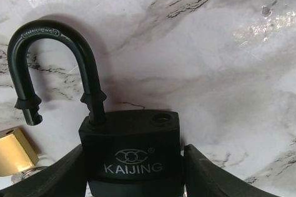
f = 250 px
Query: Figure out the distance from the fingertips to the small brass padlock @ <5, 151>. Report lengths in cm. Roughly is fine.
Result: 8 cm
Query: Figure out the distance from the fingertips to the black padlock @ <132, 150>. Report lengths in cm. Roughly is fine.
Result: 3 cm
